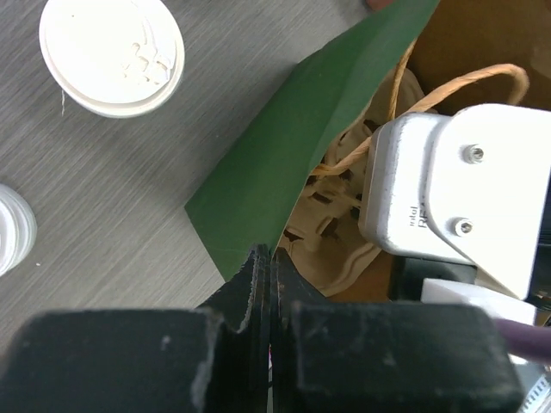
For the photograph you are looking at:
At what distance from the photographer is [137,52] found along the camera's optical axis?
8.86 inches

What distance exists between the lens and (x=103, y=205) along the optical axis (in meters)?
0.34

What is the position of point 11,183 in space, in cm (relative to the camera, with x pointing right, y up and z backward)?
(-24.6, 2.3, -31.1)

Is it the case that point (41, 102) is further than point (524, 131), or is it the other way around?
point (41, 102)

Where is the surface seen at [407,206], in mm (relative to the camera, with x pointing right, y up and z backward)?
(37, 0, -94)

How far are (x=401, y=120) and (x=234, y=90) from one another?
29.4cm

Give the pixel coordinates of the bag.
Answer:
(301, 155)

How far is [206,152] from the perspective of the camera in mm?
363

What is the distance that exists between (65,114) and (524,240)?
1.184 ft

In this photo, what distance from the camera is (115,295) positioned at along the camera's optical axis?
1.173 ft

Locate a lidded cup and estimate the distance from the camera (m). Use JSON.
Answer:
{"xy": [112, 53], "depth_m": 0.221}

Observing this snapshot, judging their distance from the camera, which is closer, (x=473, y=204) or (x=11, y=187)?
(x=473, y=204)

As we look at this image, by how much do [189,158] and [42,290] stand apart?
19.7 cm

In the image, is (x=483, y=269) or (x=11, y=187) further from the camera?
(x=11, y=187)

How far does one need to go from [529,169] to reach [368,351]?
0.09 m

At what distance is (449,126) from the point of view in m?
0.09

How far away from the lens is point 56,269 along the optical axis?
0.34 meters

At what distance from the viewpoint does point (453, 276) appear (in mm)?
95

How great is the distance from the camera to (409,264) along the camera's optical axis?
3.68 inches

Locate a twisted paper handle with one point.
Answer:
[456,86]
